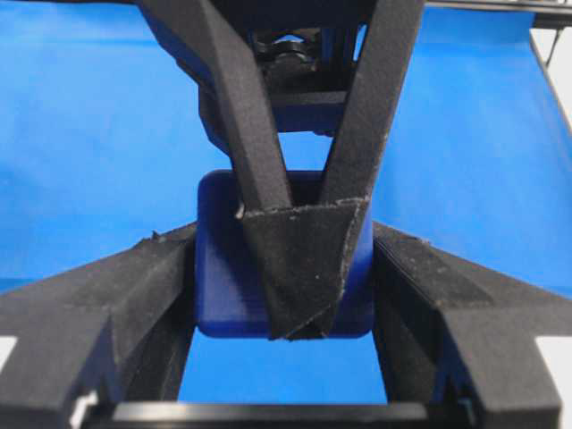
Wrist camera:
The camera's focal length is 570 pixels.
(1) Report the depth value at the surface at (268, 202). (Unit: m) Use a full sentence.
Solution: The camera is separated from the surface at (268, 202) by 0.115 m.
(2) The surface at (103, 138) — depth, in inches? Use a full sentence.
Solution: The surface at (103, 138) lies at roughly 19.3 in from the camera.
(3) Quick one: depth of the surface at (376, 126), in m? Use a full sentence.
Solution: Seen from the camera, the surface at (376, 126) lies at a depth of 0.116 m.
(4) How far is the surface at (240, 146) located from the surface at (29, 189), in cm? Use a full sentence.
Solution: The vector from the surface at (240, 146) to the surface at (29, 189) has a length of 38.6 cm.
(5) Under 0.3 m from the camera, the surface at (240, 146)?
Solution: yes
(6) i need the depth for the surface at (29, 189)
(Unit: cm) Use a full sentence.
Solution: The range from the camera to the surface at (29, 189) is 45.4 cm.
